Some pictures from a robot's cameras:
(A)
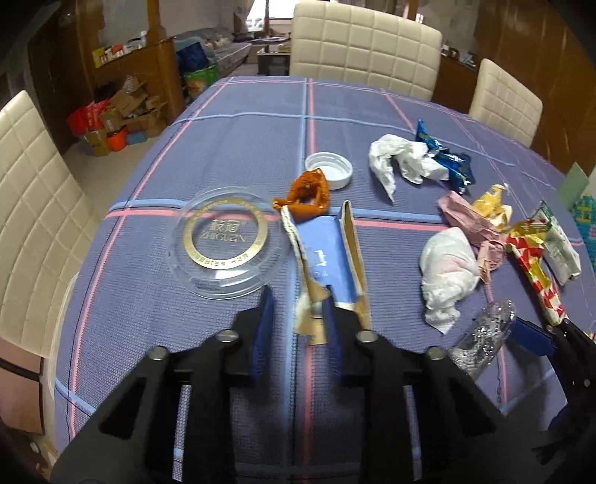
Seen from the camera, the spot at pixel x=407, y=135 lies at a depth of twenty-six centimetres.
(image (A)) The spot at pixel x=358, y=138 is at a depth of twenty-four centimetres.
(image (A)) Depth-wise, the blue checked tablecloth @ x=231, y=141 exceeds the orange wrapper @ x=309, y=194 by five centimetres.
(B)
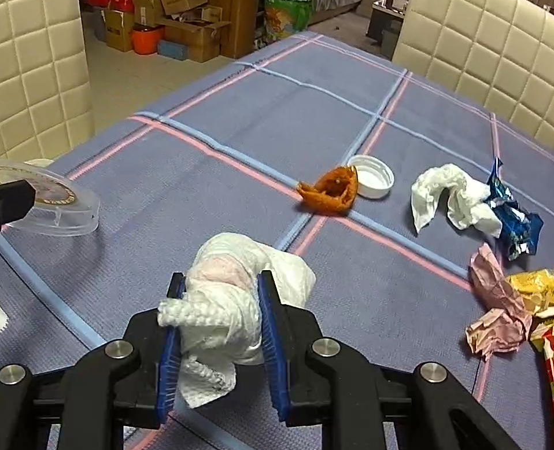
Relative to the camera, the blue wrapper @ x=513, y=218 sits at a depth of twenty-five centimetres.
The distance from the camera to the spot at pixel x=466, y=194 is twenty-five centimetres.
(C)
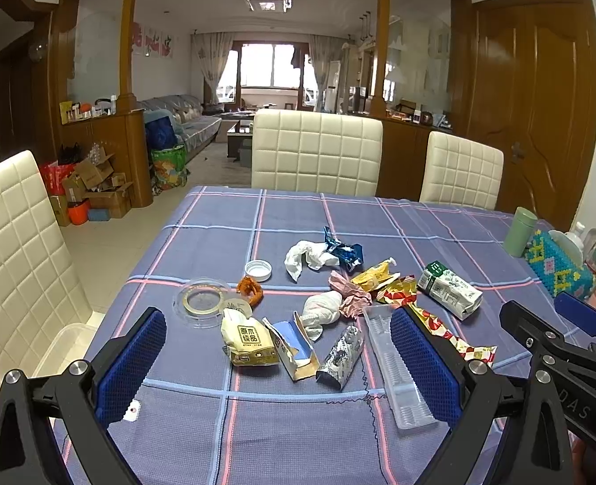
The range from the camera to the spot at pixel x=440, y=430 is twenty-one centimetres.
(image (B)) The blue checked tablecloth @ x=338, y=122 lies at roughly thirty-three centimetres from the camera.
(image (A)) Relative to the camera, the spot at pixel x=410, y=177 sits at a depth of nineteen centimetres.
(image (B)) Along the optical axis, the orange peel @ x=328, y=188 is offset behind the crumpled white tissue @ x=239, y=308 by fifteen centimetres.
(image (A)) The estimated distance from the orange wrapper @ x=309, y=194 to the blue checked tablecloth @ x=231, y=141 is twelve centimetres.
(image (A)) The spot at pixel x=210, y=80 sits one hundred eighty-seven centimetres from the camera.
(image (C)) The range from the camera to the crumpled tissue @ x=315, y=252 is forty-three centimetres.
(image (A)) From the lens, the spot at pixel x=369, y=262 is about fifteen centimetres away.
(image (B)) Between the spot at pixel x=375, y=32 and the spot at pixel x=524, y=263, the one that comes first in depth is the spot at pixel x=524, y=263.
